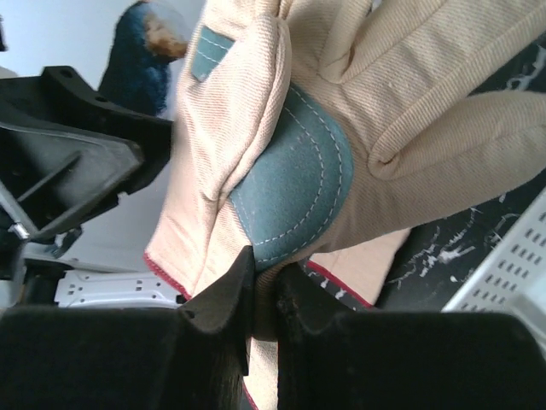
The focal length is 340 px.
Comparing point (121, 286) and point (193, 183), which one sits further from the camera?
point (121, 286)

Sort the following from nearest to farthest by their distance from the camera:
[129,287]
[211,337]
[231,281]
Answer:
[211,337] → [231,281] → [129,287]

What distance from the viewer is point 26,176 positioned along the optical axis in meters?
0.187

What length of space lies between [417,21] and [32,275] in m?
0.582

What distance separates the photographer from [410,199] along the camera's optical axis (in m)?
0.119

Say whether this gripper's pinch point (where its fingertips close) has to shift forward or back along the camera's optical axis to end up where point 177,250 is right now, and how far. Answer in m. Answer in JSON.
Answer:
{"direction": "forward", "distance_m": 0.049}

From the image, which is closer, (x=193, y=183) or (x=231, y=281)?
(x=231, y=281)

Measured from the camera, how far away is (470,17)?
100mm

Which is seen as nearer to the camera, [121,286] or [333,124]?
[333,124]

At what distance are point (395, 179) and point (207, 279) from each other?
0.110 metres

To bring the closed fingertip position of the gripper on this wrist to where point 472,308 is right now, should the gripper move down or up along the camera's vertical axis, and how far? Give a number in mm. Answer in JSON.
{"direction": "down", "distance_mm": 63}

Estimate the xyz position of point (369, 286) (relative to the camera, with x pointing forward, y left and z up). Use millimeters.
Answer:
(407, -117, -95)

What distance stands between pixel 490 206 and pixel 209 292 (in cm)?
34.5

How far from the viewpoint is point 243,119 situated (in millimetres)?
115

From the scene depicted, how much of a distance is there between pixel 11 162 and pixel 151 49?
49.6cm

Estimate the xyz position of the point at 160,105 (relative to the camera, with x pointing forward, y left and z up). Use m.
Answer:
(0.656, 0.222, 0.203)

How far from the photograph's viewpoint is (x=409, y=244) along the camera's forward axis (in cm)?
39.7

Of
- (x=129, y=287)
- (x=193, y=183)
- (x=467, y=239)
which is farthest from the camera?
(x=129, y=287)

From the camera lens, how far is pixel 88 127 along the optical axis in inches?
8.47

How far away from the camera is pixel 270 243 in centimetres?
11.4

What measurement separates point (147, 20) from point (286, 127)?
0.589 meters

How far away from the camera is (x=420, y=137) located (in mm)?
113

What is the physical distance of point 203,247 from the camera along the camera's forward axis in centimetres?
17.4

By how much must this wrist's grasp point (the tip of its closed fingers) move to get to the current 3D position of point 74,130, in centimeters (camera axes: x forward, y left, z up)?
(2.1, 9.9, 6.0)

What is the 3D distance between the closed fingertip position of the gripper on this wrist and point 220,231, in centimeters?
2.5

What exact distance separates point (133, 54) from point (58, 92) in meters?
0.438

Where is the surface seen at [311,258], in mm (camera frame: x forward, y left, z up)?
(491, -56, -73)
